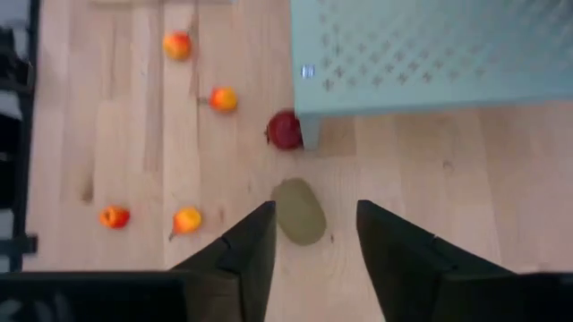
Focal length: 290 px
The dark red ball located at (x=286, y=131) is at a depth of 31.0 centimetres.
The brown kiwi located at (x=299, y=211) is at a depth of 29.7 centimetres.
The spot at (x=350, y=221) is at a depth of 32.7 centimetres.
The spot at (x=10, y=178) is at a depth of 37.9 centimetres.
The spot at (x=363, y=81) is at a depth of 19.0 centimetres.
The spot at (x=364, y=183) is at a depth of 33.0 centimetres.
